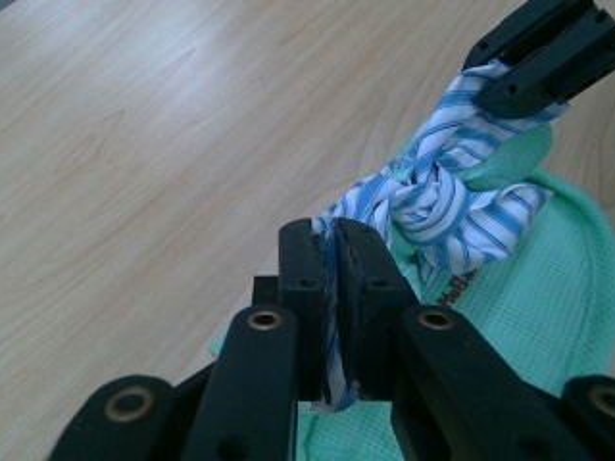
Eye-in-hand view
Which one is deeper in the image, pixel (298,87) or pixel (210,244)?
Pixel (298,87) is the farther one.
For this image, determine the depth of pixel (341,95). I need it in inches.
Roughly 10.6 in from the viewpoint.
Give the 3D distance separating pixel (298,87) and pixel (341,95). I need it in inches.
Approximately 1.1 in.
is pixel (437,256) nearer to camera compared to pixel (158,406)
no
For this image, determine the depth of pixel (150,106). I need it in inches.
Around 10.8 in.
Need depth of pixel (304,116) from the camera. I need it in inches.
It's 10.3 in away.
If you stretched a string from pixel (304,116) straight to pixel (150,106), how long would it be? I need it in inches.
Best guess: 4.1 in.
